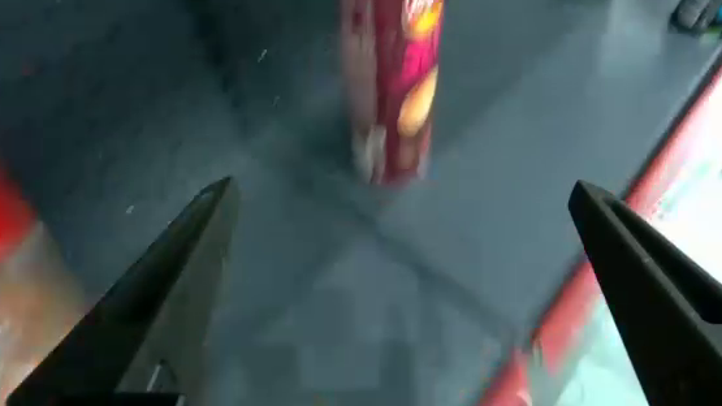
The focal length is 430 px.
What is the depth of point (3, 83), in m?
0.246
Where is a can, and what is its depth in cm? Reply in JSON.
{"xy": [392, 1], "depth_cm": 23.5}
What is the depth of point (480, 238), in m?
0.331
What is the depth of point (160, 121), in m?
0.334
